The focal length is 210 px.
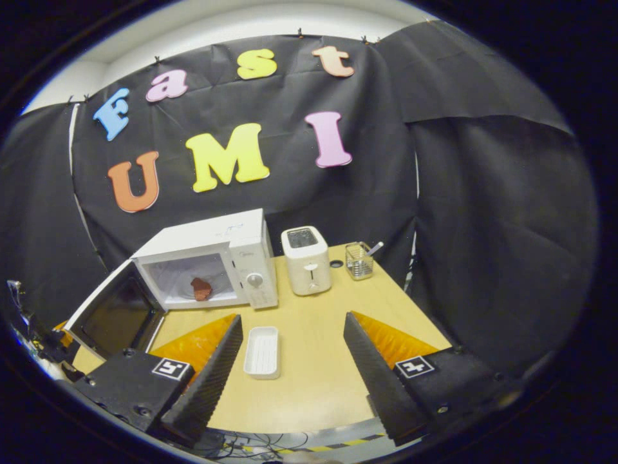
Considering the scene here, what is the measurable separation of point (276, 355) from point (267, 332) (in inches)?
3.66

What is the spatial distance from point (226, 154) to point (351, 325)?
890 mm

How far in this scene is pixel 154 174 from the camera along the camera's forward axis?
676mm

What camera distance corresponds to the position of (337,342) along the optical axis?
1.376 ft

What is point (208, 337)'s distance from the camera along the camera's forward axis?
9.8cm

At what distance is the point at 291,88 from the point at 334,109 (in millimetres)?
228

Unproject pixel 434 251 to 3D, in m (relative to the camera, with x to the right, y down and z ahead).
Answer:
(0.626, 0.103, 0.876)

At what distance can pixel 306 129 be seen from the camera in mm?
798

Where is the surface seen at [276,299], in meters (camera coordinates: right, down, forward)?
(-0.089, 0.217, 0.546)

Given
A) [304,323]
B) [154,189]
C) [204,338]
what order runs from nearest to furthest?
[204,338], [304,323], [154,189]

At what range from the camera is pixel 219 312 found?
0.537 meters

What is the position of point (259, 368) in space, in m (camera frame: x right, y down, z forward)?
(-0.095, 0.332, 0.336)

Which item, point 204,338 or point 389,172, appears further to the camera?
point 389,172

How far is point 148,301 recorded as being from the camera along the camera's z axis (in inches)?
17.23

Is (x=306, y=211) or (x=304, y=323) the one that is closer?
(x=304, y=323)

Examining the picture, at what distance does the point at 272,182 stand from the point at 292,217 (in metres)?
0.200

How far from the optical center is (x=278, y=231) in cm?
91.6

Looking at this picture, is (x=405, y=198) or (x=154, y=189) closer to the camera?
(x=154, y=189)

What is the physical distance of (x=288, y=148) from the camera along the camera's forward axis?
0.820 m

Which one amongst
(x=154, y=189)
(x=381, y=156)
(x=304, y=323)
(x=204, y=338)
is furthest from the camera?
(x=381, y=156)

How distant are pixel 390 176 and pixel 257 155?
2.031 ft

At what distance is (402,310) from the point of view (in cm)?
48.0

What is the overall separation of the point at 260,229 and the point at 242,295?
0.224m
